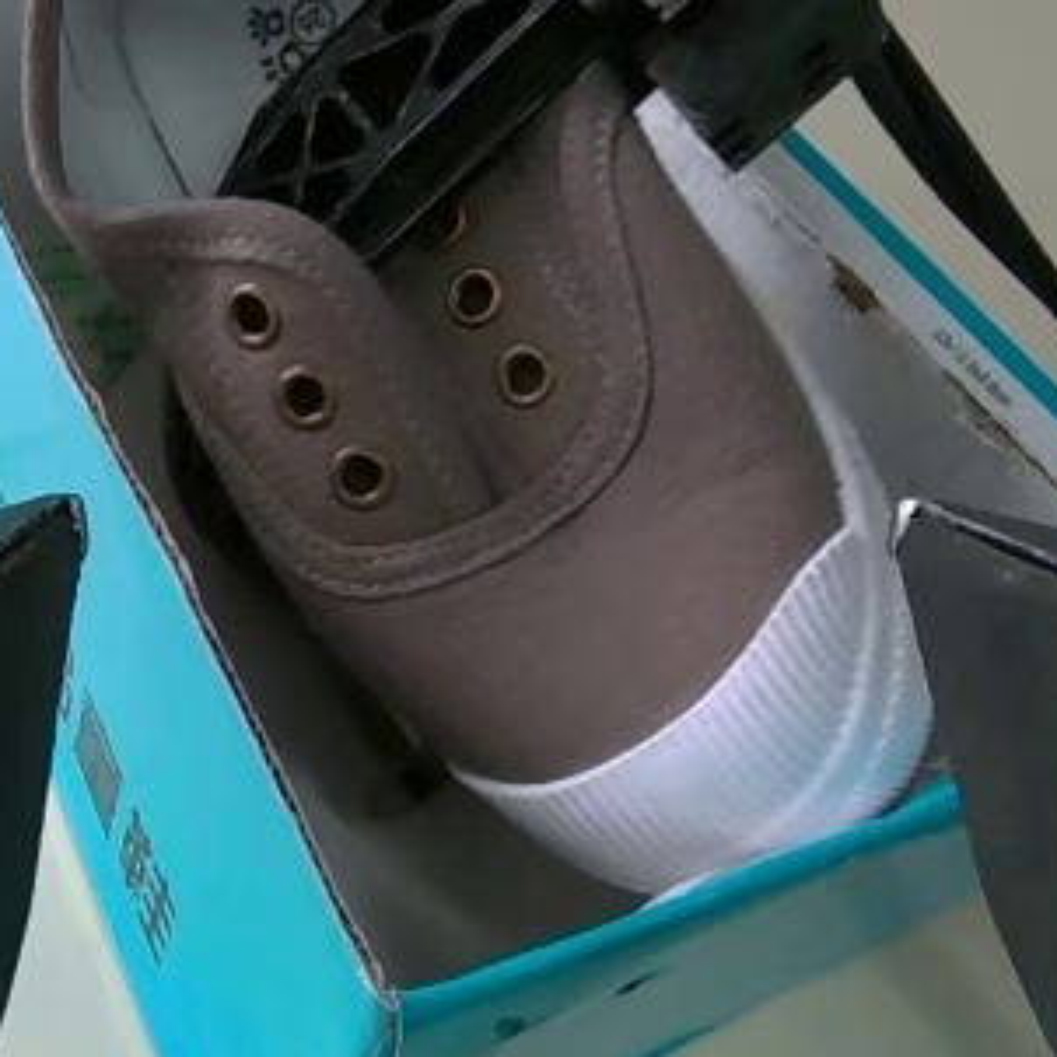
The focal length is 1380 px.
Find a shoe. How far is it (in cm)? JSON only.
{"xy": [523, 456], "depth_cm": 17.2}
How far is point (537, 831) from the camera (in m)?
0.180
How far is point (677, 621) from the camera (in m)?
0.163
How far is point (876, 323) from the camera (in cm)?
20.0
